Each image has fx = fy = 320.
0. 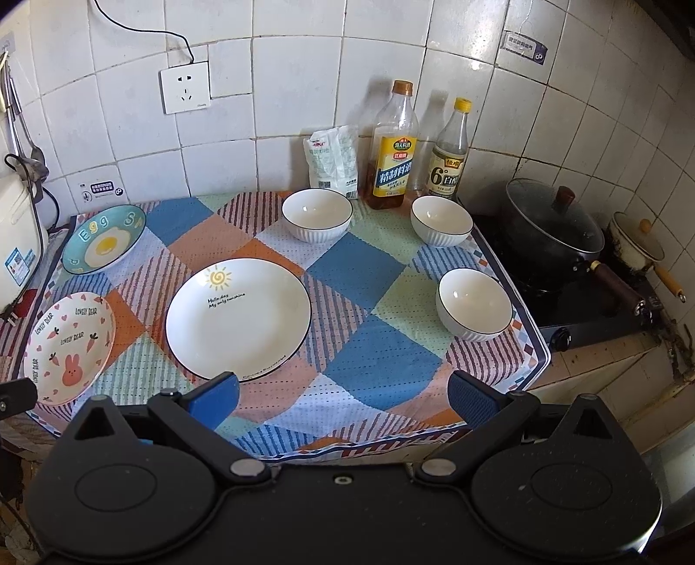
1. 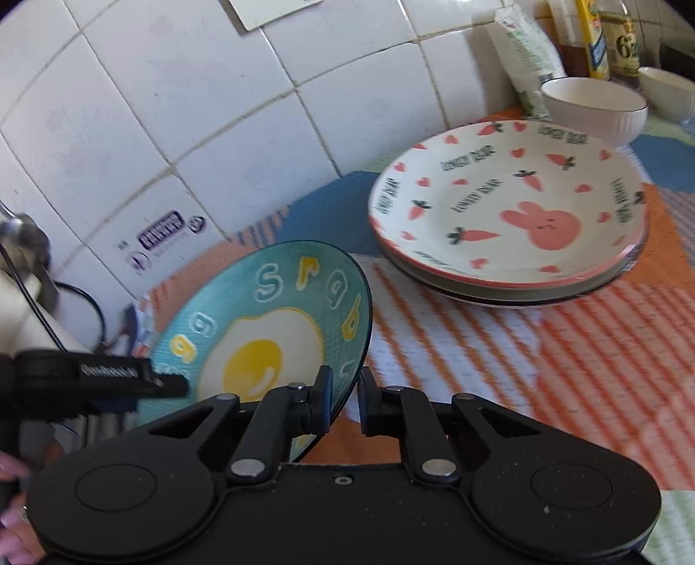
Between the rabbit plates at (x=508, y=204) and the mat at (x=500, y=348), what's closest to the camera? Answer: The mat
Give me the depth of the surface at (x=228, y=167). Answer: 30.5cm
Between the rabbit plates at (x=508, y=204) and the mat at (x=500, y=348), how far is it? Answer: 10.4cm
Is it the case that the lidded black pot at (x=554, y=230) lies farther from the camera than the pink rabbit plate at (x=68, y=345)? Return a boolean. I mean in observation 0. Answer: True
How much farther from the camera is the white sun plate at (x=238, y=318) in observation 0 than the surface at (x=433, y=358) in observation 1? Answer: 25.5cm
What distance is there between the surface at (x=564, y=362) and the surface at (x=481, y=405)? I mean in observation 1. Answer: 9.4cm
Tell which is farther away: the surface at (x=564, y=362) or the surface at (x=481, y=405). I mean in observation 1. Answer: The surface at (x=564, y=362)
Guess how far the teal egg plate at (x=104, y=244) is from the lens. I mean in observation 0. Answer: 50.2cm
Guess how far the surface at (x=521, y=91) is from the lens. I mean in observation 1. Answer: 28.7cm
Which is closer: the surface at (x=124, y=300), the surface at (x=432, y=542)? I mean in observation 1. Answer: The surface at (x=432, y=542)
